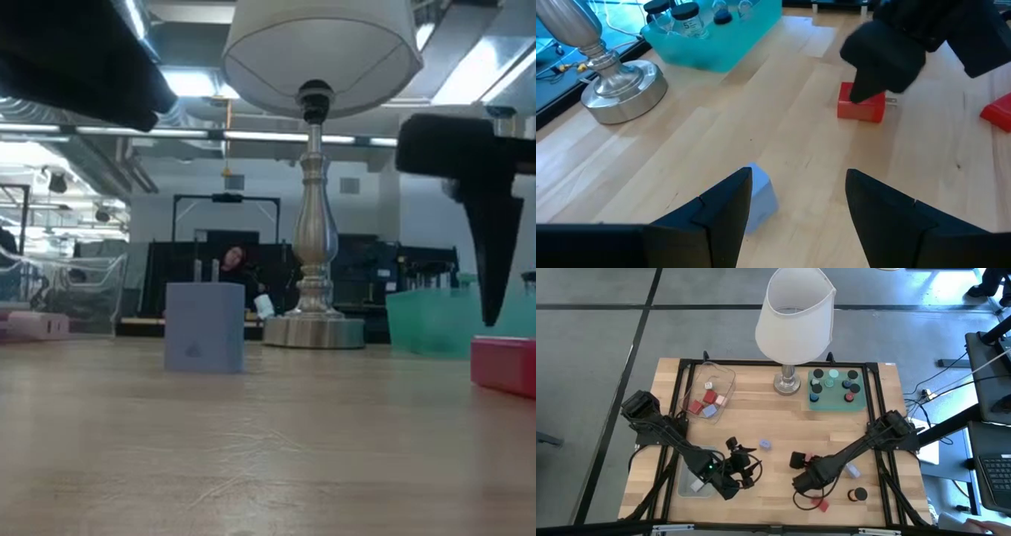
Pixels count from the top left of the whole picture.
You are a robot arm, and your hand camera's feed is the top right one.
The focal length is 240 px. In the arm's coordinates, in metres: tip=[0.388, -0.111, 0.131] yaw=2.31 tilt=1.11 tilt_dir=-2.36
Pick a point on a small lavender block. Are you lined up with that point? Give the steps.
Small lavender block: pixel (759, 195)
Spot straight below the gripper: (803, 267)
Gap right in the picture ~ -0.032 m
Gap up in the picture ~ 0.043 m
Picture right, in the arm's axes = (cos(yaw), sin(yaw)) = (cos(2.31), sin(2.31)) = (-0.674, 0.739)
Picture up, in the arm's axes = (-sin(yaw), cos(yaw)) = (-0.739, -0.674)
Move = gap right * picture right + gap up * picture up = -0.032 * (-0.674, 0.739) + 0.043 * (-0.739, -0.674) = (-0.010, -0.053) m
Target = tip + move = (0.388, -0.111) + (-0.010, -0.053) = (0.378, -0.164) m
Length of the move = sqrt((-0.010)**2 + (-0.053)**2) = 0.054 m
Lined up (within 0.02 m)? 0.054 >= 0.02, so no
